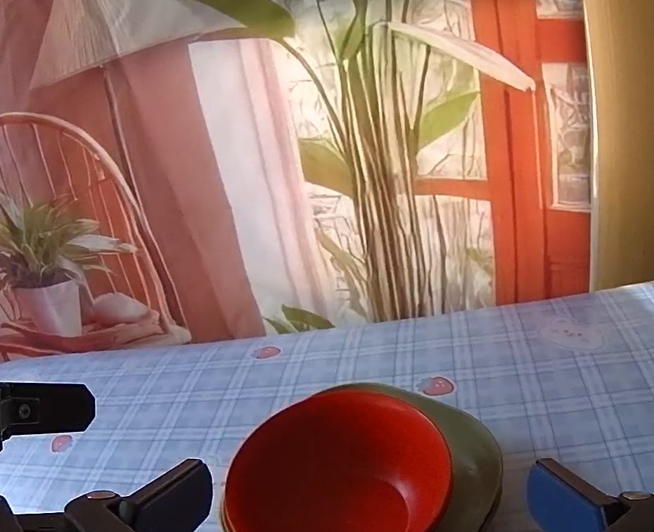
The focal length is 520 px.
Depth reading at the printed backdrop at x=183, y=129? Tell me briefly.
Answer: That's 0.56 metres.
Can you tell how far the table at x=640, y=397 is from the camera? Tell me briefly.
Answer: It's 0.34 metres away.
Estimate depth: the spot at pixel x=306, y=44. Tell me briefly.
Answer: Looks like 0.49 metres.
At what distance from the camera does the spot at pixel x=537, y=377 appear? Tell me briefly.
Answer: The spot at pixel x=537, y=377 sits about 0.39 metres away.
